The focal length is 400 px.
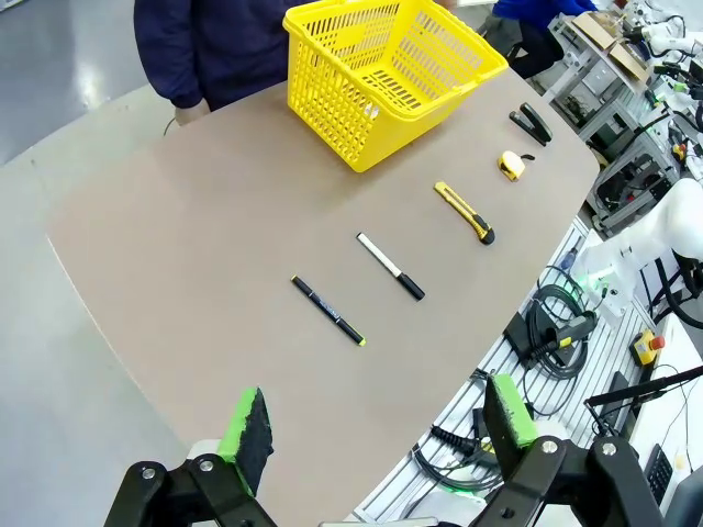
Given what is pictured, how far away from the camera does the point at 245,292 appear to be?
1.697 ft

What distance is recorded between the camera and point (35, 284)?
3.830ft

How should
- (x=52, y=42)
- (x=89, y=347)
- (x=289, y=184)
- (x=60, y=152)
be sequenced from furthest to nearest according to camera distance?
(x=52, y=42) → (x=60, y=152) → (x=89, y=347) → (x=289, y=184)

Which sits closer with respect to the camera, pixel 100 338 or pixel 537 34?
pixel 100 338

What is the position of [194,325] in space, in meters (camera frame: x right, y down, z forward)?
(-0.198, 0.073, 0.478)

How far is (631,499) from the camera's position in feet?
0.214

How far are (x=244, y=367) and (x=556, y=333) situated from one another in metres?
0.675

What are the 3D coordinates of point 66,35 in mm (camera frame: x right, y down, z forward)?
(-1692, -1386, 1633)

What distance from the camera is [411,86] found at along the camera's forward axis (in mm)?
776

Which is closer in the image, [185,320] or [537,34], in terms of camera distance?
[185,320]

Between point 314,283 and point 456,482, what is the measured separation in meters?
0.435

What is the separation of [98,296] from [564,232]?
87.3 cm

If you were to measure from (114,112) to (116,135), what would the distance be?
15.5 cm

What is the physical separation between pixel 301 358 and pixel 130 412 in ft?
3.308

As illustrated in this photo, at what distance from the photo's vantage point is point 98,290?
17.75 inches

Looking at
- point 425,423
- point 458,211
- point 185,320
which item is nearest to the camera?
point 185,320

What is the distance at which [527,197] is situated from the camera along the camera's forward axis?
0.782 metres

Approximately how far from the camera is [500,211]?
2.408 ft

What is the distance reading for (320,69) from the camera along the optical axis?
0.518 m

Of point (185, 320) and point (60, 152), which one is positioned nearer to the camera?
point (185, 320)

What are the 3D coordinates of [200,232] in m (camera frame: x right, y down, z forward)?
(-0.209, -0.050, 0.529)

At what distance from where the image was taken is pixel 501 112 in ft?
2.890

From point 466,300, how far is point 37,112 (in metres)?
2.052
